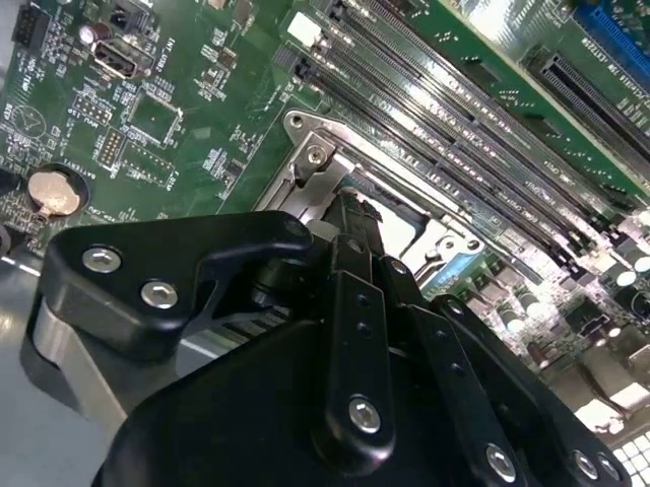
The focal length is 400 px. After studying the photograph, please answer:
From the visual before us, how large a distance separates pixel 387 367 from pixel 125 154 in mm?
137

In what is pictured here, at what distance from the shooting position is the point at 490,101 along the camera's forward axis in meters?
0.145

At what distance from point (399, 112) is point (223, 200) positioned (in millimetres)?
79

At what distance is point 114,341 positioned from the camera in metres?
0.067

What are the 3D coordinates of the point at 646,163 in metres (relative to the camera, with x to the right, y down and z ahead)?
(0.125, -0.030, 0.154)

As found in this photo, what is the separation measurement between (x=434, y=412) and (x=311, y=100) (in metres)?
0.115

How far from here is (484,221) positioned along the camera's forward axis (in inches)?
6.80

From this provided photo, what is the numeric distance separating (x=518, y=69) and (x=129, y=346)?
0.389 feet

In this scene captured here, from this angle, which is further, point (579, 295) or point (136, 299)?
point (579, 295)

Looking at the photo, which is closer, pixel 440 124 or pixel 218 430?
pixel 218 430

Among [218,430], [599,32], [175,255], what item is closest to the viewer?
[218,430]

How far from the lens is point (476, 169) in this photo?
160mm

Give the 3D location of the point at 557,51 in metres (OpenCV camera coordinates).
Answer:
(0.078, -0.063, 0.132)

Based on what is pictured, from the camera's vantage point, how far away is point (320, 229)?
130 mm

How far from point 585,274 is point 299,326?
0.454 ft

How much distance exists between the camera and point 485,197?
0.166 m

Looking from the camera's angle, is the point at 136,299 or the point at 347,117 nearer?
the point at 136,299

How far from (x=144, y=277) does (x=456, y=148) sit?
126 mm

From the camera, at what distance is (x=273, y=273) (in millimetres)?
106

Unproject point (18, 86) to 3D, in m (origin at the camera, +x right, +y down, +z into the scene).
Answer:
(-0.112, -0.057, 0.147)

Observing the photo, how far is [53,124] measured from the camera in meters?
0.153

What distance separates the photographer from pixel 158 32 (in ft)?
0.452

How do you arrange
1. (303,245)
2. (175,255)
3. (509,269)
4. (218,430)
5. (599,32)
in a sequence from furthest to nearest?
(509,269) > (599,32) > (303,245) > (175,255) > (218,430)
